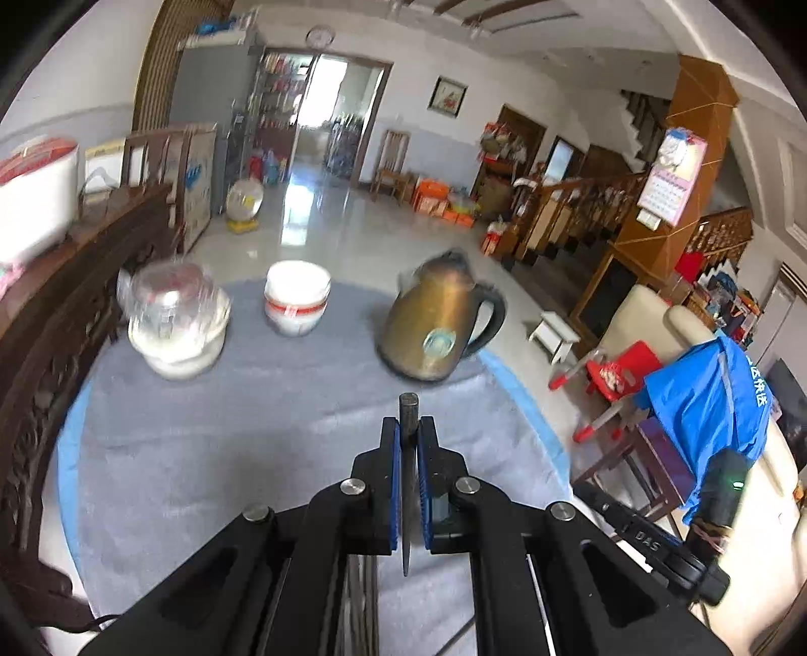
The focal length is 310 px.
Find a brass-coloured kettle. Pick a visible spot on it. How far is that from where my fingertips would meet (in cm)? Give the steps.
Where the fingertips would meet: at (402, 427), depth ≈ 13.1 cm
Brass-coloured kettle: at (434, 328), depth ≈ 49.6 cm
Ahead = object depth − fingertip depth = 49.6 − 13.1 = 36.5 cm
Right of the fingertips ≈ 5.1 cm
Down from the fingertips ≈ -6.4 cm
Total distance = √(ahead² + right² + down²) = √(36.5² + 5.1² + (-6.4)²) = 37.4 cm
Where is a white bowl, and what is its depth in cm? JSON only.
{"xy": [179, 365], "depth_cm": 38.2}
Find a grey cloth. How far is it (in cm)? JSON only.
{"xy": [252, 429], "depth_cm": 39.5}
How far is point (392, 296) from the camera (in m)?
0.78
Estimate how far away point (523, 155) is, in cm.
414.5
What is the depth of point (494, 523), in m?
0.07
